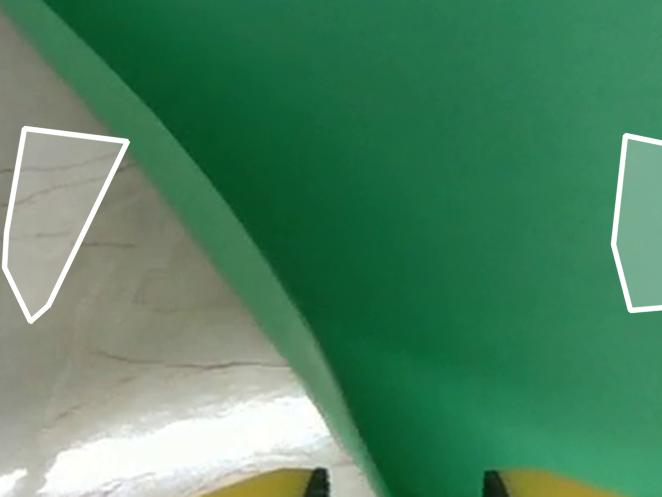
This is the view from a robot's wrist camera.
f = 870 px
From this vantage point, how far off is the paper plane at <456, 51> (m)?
About 0.114m from the camera.
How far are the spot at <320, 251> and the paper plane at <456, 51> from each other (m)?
My estimate is 0.033m.
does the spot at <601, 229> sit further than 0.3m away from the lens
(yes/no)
no
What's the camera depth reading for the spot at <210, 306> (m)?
About 0.116m.
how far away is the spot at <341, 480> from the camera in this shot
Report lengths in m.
0.130m, roughly.
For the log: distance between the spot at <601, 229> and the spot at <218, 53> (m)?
About 0.064m apart.
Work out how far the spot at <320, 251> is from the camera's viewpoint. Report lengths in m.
Close to 0.116m.
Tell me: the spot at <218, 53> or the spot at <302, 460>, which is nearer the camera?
Pretty sure it's the spot at <218, 53>.
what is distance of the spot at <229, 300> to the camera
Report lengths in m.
0.117m.
